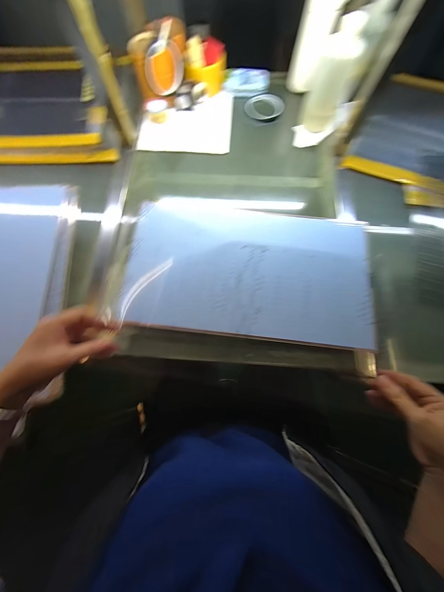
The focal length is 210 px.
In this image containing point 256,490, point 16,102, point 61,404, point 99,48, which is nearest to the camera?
point 256,490

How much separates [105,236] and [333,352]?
0.49m

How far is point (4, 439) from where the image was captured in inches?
9.69

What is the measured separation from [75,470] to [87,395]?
0.469 ft

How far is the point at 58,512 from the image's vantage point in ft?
1.29

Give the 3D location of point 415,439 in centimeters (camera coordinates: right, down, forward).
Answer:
(25.8, 19.1, 27.4)

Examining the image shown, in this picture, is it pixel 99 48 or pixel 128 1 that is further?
pixel 128 1

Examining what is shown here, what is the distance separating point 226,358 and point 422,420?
277 millimetres

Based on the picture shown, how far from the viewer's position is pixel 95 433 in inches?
18.51

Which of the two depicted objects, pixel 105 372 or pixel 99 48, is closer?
pixel 99 48

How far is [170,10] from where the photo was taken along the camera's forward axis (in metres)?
1.08

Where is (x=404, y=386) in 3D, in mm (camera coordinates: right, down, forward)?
(267, 132, 301)

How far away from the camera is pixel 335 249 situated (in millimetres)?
418

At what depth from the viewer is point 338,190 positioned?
0.47m

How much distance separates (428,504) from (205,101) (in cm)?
87.9

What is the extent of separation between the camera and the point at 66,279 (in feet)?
1.31

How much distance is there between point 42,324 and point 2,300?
0.45 m

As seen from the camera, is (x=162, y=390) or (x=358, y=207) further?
(x=162, y=390)

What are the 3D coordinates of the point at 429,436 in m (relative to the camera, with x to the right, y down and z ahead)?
(0.266, 0.180, 0.263)

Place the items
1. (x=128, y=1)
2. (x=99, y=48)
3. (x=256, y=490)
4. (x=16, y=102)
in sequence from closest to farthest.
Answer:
1. (x=256, y=490)
2. (x=99, y=48)
3. (x=128, y=1)
4. (x=16, y=102)

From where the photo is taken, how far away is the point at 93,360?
0.48 metres

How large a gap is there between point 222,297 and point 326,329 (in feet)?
0.65

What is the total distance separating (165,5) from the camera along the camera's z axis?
1057 mm
